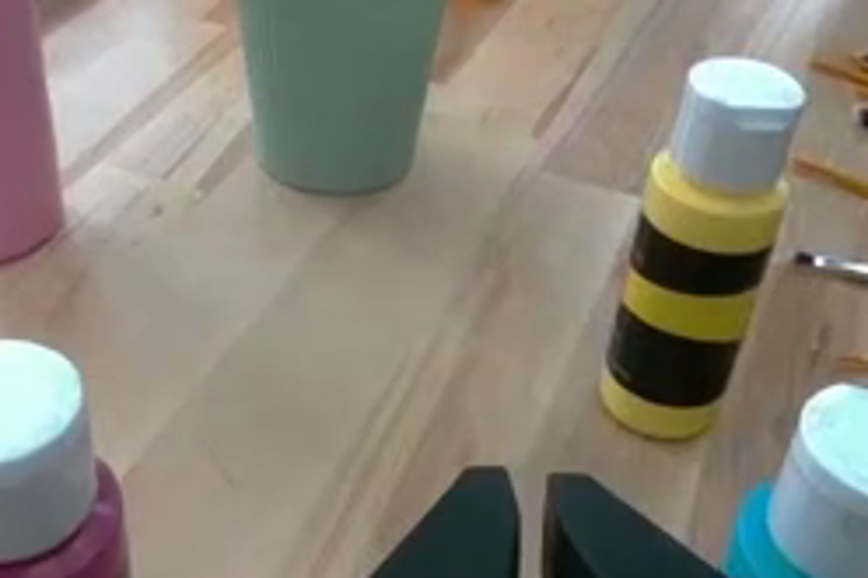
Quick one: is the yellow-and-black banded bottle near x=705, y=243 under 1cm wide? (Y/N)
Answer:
N
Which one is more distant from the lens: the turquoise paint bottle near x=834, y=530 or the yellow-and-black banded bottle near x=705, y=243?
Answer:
The yellow-and-black banded bottle
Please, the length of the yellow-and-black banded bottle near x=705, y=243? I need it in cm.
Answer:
Approx. 10.1cm
